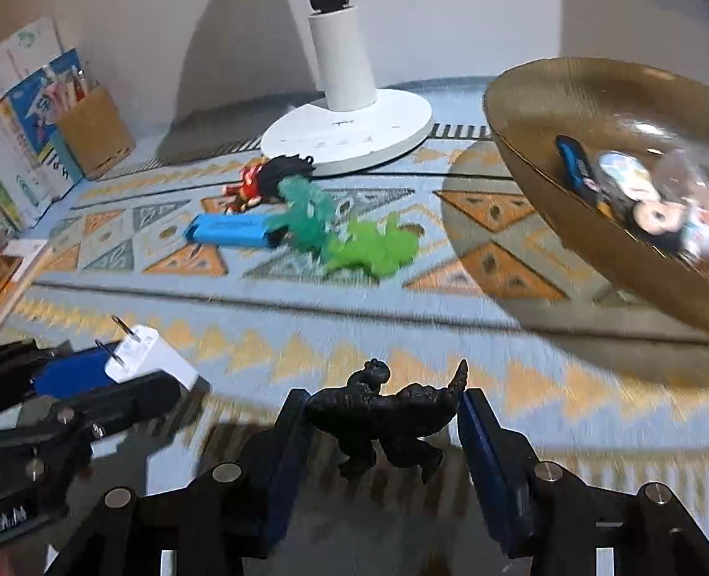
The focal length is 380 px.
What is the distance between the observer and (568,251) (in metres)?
0.191

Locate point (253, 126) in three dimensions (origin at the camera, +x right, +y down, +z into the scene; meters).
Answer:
(-0.118, -0.185, 0.402)

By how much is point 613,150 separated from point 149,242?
0.386 metres

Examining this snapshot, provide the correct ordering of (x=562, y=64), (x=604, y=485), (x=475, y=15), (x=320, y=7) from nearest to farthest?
(x=604, y=485), (x=562, y=64), (x=320, y=7), (x=475, y=15)

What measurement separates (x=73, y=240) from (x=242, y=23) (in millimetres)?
313

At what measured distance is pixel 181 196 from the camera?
0.330 meters

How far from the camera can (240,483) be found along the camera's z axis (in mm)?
73

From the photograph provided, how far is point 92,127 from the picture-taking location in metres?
0.418

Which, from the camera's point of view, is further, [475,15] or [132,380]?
[475,15]

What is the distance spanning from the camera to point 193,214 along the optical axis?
0.300 meters

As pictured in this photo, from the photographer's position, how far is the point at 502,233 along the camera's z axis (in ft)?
0.689

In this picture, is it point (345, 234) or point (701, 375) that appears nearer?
point (701, 375)

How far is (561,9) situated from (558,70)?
0.117 metres

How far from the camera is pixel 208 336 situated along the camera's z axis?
20.4 cm

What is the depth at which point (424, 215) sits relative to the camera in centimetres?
23.4

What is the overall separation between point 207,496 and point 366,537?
0.078 meters

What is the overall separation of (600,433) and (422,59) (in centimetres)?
37.4

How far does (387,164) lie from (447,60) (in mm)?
167

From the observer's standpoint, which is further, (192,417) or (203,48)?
(203,48)

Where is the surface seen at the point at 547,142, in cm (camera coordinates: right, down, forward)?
(13.2, -10.3, 22.7)

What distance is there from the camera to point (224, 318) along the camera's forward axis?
0.690ft

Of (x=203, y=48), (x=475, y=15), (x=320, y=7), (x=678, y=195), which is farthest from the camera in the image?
(x=203, y=48)

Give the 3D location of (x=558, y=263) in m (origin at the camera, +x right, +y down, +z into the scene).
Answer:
(0.110, -0.014, 0.186)
